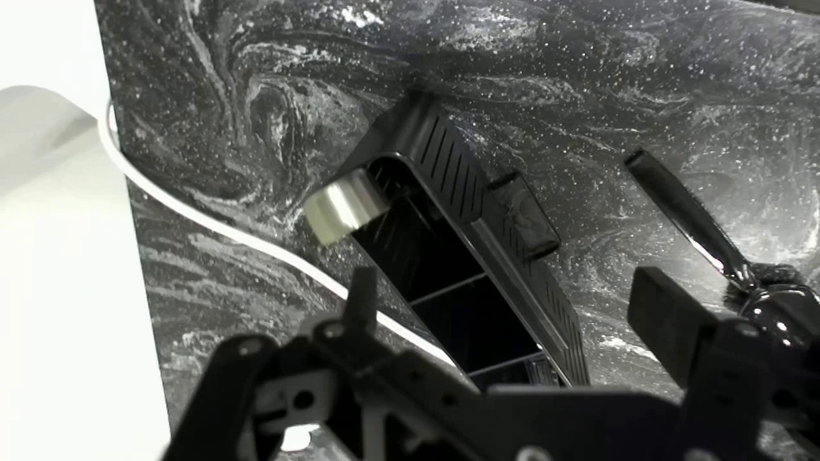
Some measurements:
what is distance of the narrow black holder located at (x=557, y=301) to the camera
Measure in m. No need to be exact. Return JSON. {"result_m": 0.37}
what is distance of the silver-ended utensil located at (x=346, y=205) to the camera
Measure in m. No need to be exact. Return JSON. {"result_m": 0.24}
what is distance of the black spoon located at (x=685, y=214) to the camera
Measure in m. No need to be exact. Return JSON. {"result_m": 0.35}
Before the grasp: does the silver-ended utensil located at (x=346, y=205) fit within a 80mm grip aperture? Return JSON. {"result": true}
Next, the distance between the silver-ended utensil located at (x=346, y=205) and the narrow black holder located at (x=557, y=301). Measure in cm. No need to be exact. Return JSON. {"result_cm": 21}
